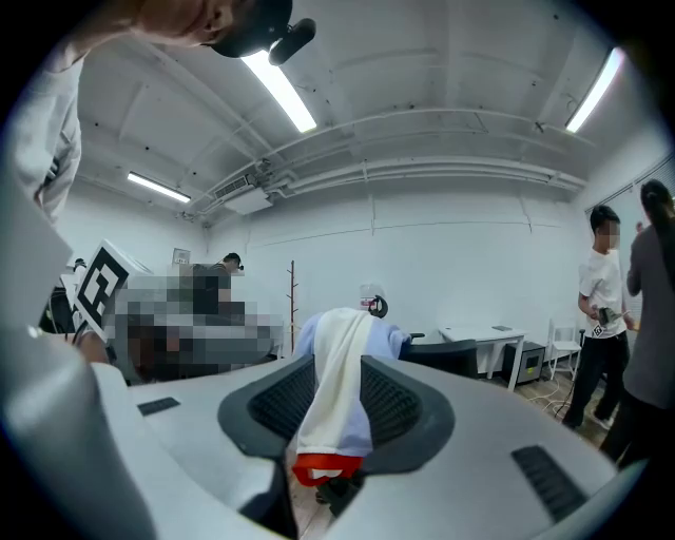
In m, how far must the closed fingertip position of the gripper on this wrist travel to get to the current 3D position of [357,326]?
0.06

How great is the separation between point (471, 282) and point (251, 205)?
3.62 metres

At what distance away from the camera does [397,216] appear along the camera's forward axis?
206.4 cm

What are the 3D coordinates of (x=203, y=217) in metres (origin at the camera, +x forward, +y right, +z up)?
(3.193, -3.408, 1.432)

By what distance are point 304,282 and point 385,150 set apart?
2.45 m

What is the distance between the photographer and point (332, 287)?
2255mm

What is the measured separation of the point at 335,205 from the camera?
2382 millimetres

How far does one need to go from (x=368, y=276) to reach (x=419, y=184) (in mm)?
1566

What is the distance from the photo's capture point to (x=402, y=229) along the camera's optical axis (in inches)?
79.77

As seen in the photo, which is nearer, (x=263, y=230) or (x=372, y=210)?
(x=372, y=210)

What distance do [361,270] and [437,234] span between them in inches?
44.49

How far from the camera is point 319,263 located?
2.36 m

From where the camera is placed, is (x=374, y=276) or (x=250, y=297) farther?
(x=250, y=297)

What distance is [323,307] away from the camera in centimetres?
227.5

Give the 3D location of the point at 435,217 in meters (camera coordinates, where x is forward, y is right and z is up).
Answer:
(1.893, 1.310, 0.765)

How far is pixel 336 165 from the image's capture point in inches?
89.83

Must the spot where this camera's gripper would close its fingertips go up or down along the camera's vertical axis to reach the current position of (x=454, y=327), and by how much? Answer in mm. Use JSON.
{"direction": "down", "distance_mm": 614}

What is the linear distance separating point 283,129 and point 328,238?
1.78 m

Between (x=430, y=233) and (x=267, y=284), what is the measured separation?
266.1 cm

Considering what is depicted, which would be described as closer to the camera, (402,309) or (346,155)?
(402,309)

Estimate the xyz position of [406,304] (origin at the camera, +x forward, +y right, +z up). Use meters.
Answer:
(1.926, 0.876, -0.382)

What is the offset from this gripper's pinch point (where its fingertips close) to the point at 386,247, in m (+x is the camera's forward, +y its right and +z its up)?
(1.967, 0.659, 0.417)

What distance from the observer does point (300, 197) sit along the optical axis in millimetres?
2636

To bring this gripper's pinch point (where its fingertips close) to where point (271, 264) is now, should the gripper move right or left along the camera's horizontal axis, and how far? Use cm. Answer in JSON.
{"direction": "left", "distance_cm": 115.1}

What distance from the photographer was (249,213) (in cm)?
306.5
